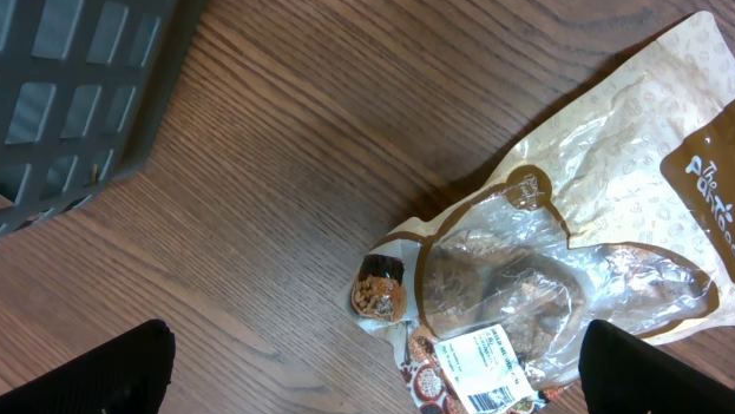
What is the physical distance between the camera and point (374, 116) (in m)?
0.220

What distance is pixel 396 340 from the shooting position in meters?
0.215

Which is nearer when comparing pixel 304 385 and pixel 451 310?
pixel 451 310

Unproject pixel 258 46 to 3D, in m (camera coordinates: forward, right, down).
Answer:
(0.225, -0.064, -0.094)

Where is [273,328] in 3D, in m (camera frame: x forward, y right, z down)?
(0.265, -0.065, 0.084)

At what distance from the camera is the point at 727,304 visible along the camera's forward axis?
176 millimetres

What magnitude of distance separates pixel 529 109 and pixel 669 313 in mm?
123

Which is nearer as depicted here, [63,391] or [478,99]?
[63,391]

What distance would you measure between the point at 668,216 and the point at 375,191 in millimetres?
145

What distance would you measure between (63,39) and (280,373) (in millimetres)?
228

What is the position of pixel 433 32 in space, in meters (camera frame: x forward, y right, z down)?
(0.204, 0.035, -0.093)

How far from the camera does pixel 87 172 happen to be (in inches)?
7.85

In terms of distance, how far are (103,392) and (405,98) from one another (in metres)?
0.186

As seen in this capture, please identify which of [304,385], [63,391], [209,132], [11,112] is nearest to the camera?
[63,391]

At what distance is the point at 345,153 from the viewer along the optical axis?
22.8 cm

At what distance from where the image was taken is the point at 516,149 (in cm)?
19.7

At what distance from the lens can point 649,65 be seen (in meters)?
0.175

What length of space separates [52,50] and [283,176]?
124mm

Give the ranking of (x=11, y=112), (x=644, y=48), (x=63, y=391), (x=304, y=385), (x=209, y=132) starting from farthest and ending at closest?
(x=304, y=385) → (x=209, y=132) → (x=644, y=48) → (x=11, y=112) → (x=63, y=391)

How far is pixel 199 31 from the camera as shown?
0.230 meters

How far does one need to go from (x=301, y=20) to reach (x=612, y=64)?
0.547ft

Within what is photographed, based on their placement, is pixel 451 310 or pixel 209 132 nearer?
pixel 451 310

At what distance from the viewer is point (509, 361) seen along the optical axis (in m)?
0.205
